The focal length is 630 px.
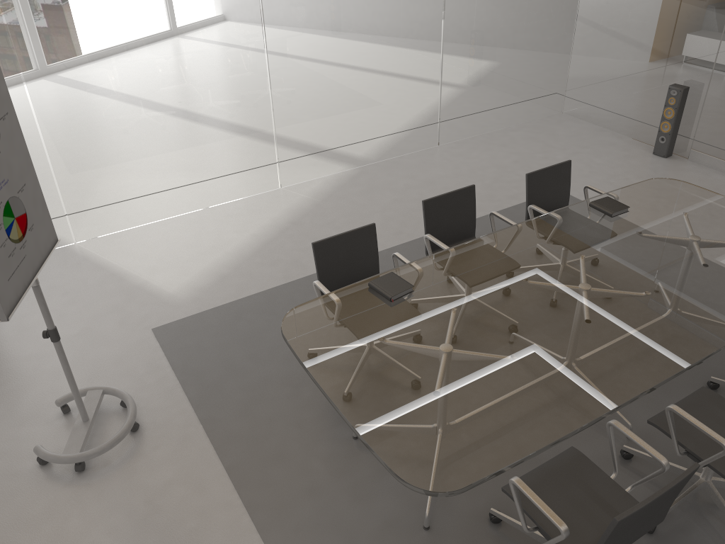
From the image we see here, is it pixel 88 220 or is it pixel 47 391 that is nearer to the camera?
pixel 47 391

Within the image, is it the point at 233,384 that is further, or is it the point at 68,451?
the point at 233,384

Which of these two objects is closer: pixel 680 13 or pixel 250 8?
pixel 250 8

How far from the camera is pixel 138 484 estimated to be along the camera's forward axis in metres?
3.16

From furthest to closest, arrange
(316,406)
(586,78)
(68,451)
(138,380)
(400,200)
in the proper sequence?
(586,78), (400,200), (138,380), (316,406), (68,451)

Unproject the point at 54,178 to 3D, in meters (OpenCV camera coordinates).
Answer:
(-3.11, -0.94, 6.34)

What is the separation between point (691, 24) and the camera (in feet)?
19.4

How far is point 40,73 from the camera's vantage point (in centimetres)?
452

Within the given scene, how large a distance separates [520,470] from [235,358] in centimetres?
183

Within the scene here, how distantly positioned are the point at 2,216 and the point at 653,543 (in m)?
3.17

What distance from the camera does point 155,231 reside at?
5.36 metres

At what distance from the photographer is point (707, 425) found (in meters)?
2.83

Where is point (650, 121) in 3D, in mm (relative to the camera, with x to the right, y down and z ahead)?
(3020, -1579, 6589)

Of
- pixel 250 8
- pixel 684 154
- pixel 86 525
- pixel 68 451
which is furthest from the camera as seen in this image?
pixel 684 154

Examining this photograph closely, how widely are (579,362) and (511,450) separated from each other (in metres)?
0.63

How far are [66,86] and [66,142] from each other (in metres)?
0.43

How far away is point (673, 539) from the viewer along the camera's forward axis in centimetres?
283

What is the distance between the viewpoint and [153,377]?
12.6 ft

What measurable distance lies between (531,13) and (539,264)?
4.26 metres

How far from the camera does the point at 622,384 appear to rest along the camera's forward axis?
8.68 feet

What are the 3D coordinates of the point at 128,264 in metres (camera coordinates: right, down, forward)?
(-1.84, -0.06, 4.93)

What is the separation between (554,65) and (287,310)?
470 centimetres

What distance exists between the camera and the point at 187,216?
220 inches
